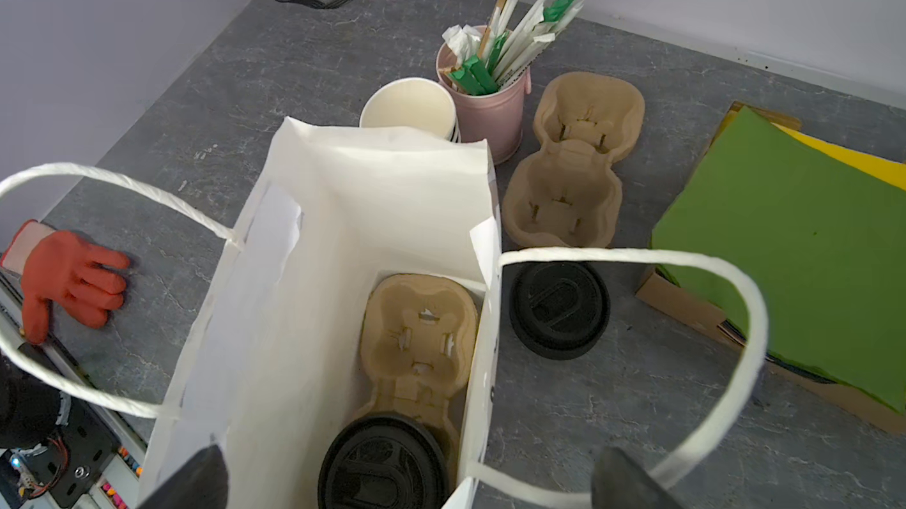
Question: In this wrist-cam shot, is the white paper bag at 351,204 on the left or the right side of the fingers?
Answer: left

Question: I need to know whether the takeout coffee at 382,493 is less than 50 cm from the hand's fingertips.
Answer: yep

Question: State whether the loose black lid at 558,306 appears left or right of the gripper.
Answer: right

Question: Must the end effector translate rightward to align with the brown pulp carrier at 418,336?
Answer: yep

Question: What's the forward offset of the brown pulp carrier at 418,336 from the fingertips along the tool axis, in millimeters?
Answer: 281 mm

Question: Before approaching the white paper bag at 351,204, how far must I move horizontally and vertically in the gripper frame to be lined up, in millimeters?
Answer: 36 mm left, then 37 mm down

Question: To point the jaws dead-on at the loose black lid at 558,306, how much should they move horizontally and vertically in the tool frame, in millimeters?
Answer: 141 mm right, then 150 mm down

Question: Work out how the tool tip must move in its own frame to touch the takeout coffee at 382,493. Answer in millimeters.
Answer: 14 mm left, then 183 mm down, then 116 mm forward

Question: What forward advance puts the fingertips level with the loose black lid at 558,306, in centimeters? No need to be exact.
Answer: 26 cm

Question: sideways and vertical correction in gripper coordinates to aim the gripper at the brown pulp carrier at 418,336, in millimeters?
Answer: 16 mm right, then 201 mm down

